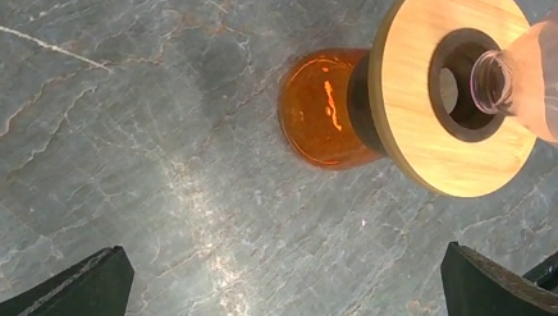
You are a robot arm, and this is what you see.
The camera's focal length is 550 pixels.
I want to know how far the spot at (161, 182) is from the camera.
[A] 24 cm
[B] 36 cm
B
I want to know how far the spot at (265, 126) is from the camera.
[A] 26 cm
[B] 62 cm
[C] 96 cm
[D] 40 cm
D
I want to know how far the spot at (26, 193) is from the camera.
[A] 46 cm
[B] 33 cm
B
